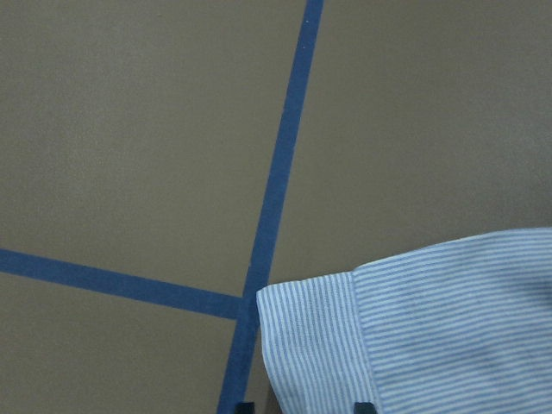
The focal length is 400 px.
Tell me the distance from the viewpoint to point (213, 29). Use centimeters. about 22.8 cm
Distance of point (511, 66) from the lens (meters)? about 0.227 m
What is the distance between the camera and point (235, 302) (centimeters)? about 17.7 cm
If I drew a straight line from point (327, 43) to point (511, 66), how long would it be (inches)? about 4.2 in
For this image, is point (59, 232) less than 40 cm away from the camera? yes
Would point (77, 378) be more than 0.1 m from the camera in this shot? yes
